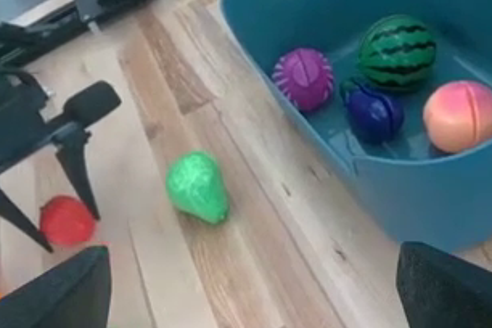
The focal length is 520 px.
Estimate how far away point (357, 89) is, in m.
0.422
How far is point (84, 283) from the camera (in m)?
0.089
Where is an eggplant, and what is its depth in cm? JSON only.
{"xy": [370, 111], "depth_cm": 40.8}
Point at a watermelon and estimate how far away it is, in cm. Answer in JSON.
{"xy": [399, 50], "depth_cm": 41.5}
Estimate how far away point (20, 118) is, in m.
0.394
